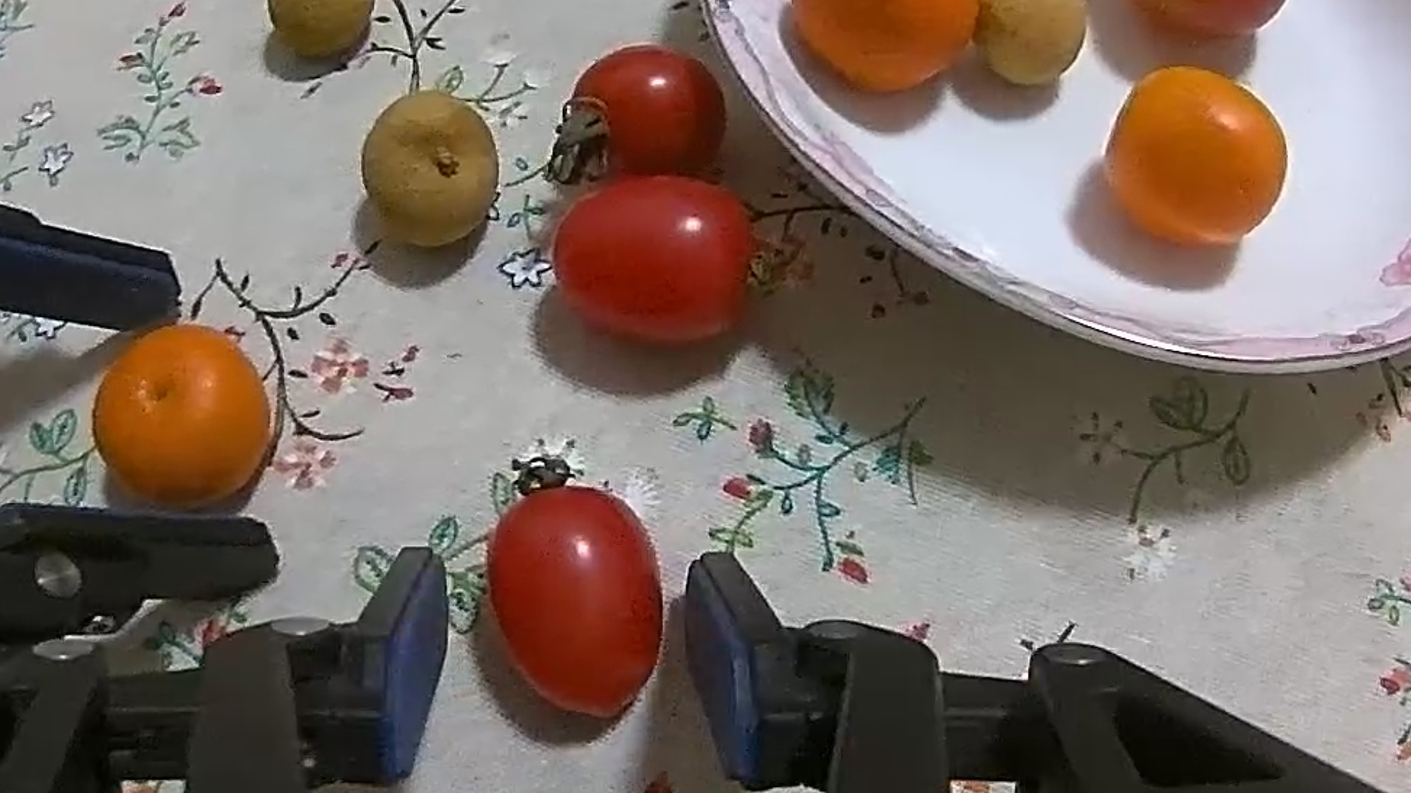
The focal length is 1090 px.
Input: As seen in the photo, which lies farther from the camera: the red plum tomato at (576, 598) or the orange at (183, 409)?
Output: The orange.
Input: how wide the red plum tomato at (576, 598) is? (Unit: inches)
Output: 0.9 inches.
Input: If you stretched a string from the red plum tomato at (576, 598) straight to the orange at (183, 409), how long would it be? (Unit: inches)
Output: 3.0 inches.
